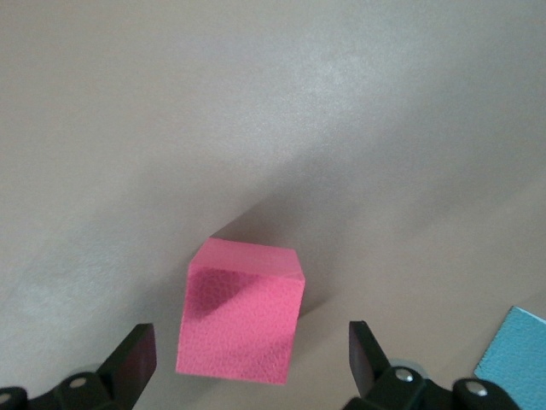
To line the gripper up with the light blue block near <514, 354>, it should move 6.9 inches to the right and 1.9 inches down.
The forward offset of the red block near <241, 320> from the gripper's fingertips along the gripper's axis is 0.3 inches.
Along where the gripper points, the separation between its tips and the light blue block near <514, 354> is 2.1 inches.
